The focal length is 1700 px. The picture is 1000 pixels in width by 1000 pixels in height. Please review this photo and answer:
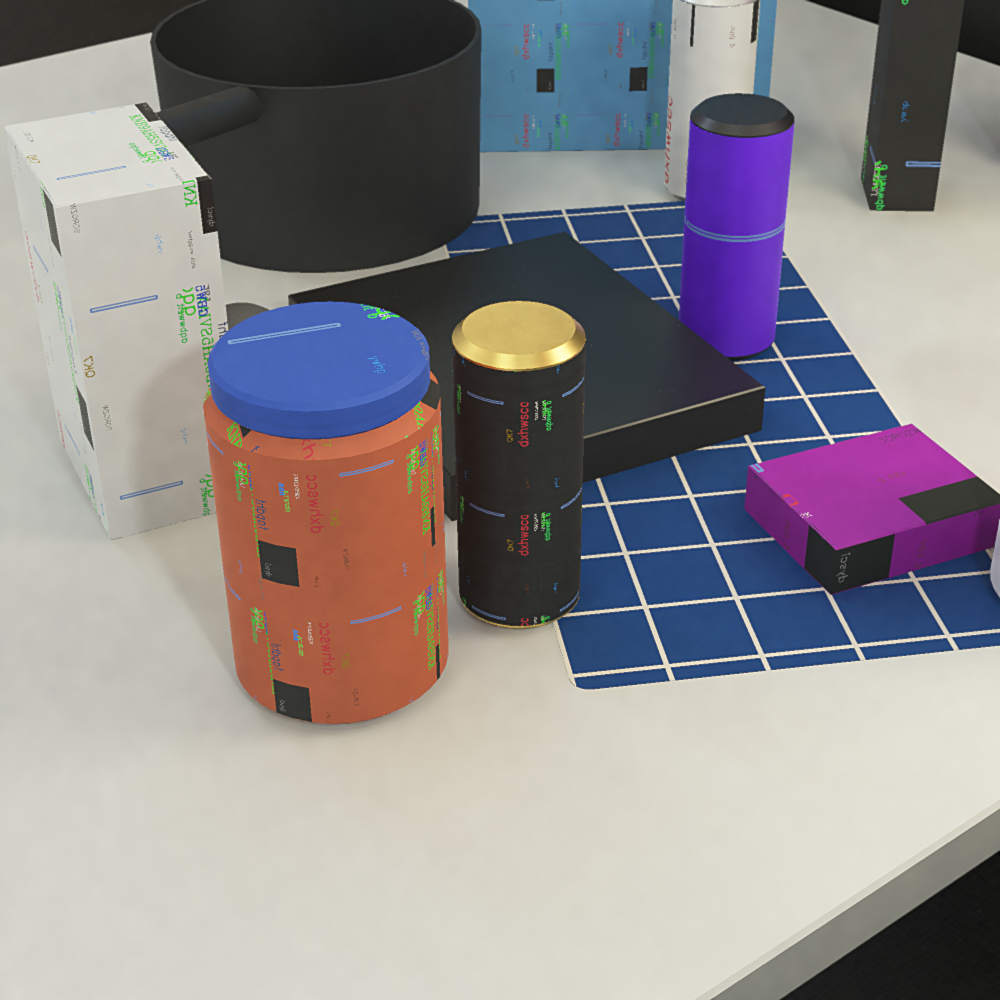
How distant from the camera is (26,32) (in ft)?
12.47

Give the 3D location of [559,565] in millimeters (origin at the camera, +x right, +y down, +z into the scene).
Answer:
(25, 27, 711)

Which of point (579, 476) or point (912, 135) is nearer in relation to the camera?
point (579, 476)

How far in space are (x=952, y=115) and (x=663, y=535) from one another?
0.58 metres

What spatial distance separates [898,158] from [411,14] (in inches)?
12.86

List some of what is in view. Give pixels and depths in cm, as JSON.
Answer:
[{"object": "box", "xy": [124, 305], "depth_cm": 72.8}, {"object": "jar", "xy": [330, 509], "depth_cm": 61.4}]

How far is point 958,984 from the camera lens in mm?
1553

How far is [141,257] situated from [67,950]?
292 millimetres

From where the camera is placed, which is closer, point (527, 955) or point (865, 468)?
point (527, 955)

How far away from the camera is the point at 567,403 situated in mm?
670

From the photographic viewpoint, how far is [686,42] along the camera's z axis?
3.400 feet

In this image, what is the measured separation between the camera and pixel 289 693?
0.67 meters

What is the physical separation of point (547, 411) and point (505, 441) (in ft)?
0.07

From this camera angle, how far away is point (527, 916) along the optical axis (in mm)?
594

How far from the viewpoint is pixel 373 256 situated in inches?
39.97

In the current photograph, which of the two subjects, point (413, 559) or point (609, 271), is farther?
point (609, 271)

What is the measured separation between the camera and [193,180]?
71.4cm

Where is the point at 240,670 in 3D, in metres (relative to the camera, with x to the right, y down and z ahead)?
(-0.105, 0.069, 0.685)
